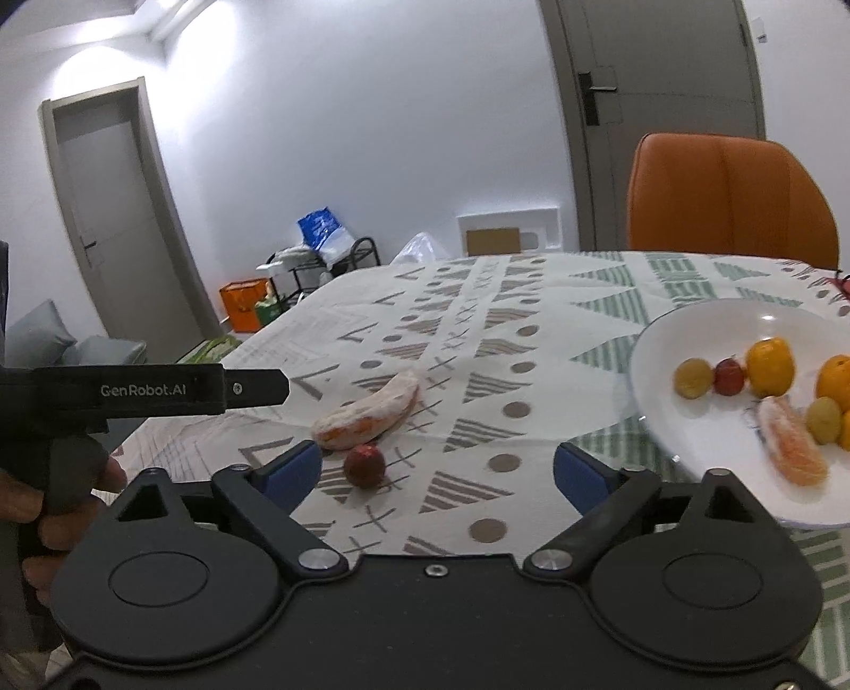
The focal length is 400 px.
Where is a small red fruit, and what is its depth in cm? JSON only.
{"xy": [364, 466], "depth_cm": 21.4}
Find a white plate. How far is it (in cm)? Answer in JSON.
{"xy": [659, 339], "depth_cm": 23.0}
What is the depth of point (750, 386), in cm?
19.6
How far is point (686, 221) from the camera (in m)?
0.57
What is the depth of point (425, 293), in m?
0.46
